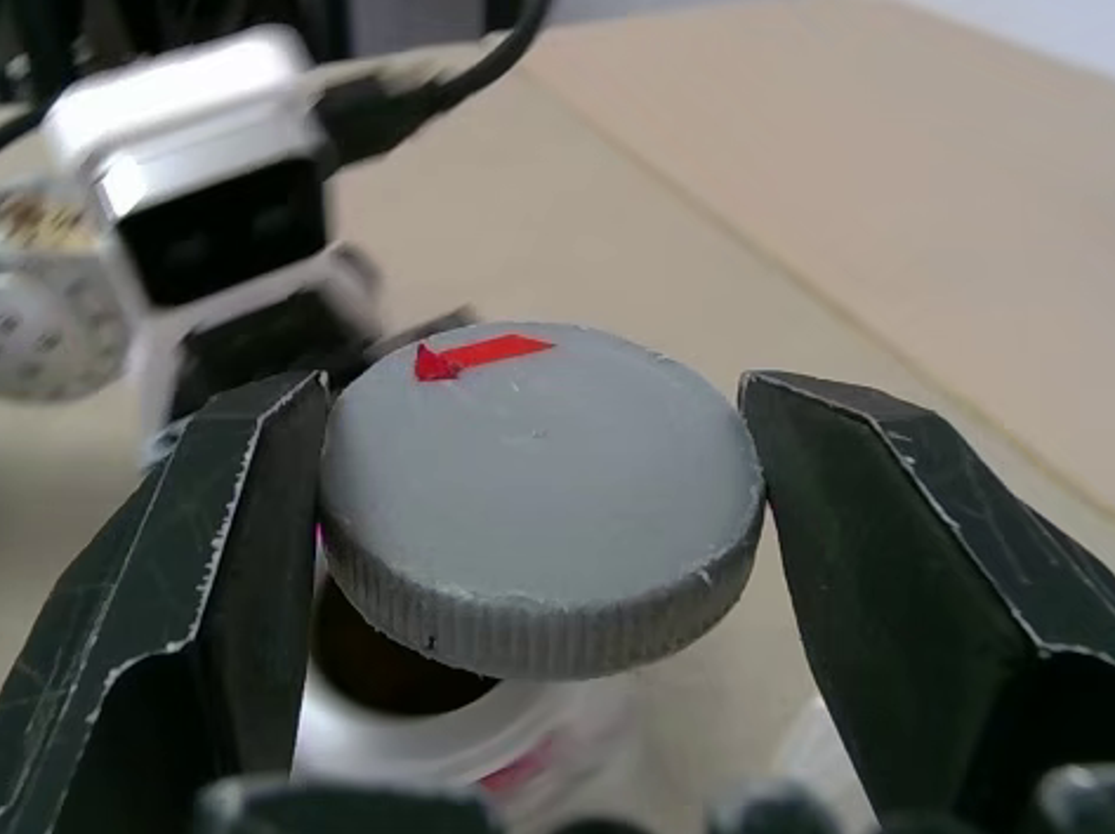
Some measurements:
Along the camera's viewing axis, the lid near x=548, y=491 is 9.4 centimetres out.
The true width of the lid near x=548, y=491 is 4.4 centimetres.
